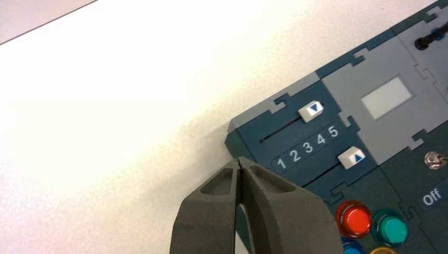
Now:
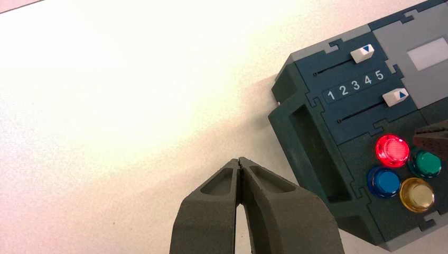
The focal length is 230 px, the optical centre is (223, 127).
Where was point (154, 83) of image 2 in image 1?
[94, 150]
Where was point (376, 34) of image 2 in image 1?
[326, 83]
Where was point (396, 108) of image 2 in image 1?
[354, 168]
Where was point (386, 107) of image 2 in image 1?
[343, 169]
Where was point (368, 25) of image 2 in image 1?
[316, 73]
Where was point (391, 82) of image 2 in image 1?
[347, 139]
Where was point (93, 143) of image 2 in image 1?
[31, 231]
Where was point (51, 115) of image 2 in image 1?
out of view
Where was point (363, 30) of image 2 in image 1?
[311, 80]
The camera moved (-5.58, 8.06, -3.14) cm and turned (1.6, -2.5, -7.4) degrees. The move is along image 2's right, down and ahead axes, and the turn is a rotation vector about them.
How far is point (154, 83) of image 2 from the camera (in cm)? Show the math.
Same point in image 1: (94, 150)
Lens distortion: small
With the camera's turn undone = (94, 150) rotated by (-1.6, 2.5, 7.4) degrees = (104, 140)
Shift in y = 140 - 83 = 57 px
Pixels from centre = 140 - 127 = 13 px
Depth = (focal length · move down - pixels from centre · move ahead) / shift = (230 · 8.06 - 13 · (-3.14)) / 57 = (1853.8 - (-40.82)) / 57 = 1894.62 / 57 = 33.2 cm
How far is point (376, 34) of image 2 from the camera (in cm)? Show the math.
Same point in image 1: (326, 83)
Lens distortion: small
With the camera's turn undone = (326, 83) rotated by (-1.6, 2.5, 7.4) degrees = (342, 103)
Shift in y = 103 - 34 = 69 px
Pixels from centre = 103 - 127 = -24 px
Depth = (focal length · move down - pixels from centre · move ahead) / shift = (230 · 8.06 - (-24) · (-3.14)) / 69 = (1853.8 - 75.36) / 69 = 1778.44 / 69 = 25.8 cm
